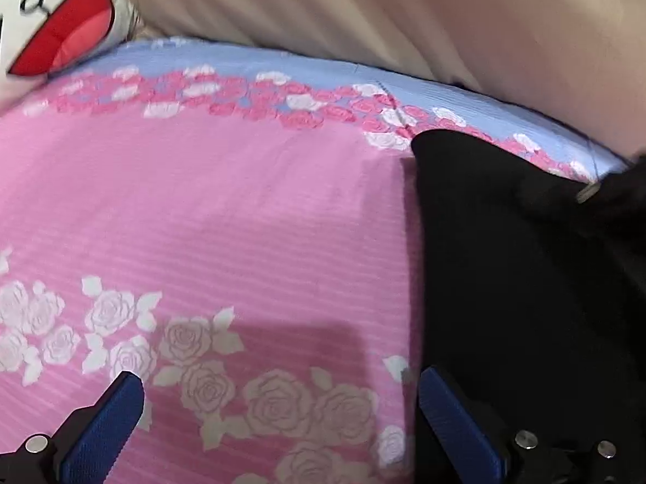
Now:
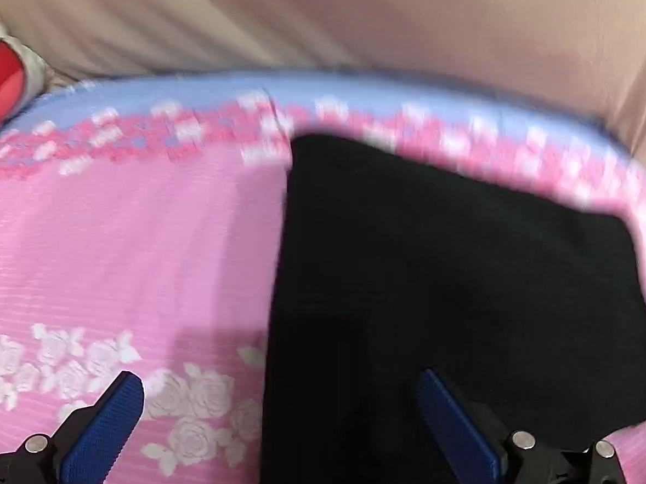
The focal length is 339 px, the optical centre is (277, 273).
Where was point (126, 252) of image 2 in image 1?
[229, 210]
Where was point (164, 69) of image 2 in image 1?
[269, 42]
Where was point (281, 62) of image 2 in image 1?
[396, 60]
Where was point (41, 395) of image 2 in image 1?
[81, 374]
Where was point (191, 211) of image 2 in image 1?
[314, 182]
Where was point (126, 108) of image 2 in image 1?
[226, 69]
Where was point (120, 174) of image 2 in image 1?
[222, 127]
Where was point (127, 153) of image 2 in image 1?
[228, 108]
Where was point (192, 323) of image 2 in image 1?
[321, 315]
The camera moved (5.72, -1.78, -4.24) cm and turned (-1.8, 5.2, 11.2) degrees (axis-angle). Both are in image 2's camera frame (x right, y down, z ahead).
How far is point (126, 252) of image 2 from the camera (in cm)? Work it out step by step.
Same point in image 1: (229, 210)
Lens distortion: too large to triangulate
Depth by eye ≈ 22.3 cm
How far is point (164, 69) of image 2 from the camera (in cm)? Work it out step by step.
Same point in image 1: (269, 42)
Lens distortion: too large to triangulate
Depth by eye ≈ 40.6 cm
